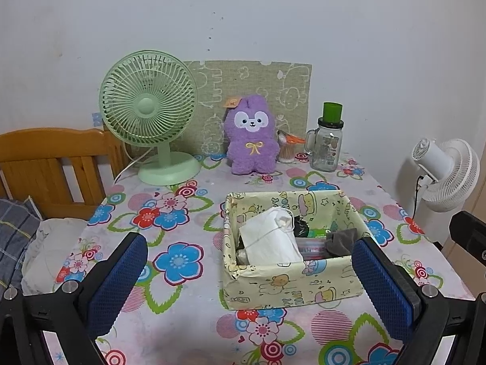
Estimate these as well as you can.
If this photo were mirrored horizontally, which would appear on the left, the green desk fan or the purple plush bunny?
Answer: the purple plush bunny
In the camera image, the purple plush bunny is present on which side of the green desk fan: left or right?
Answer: right
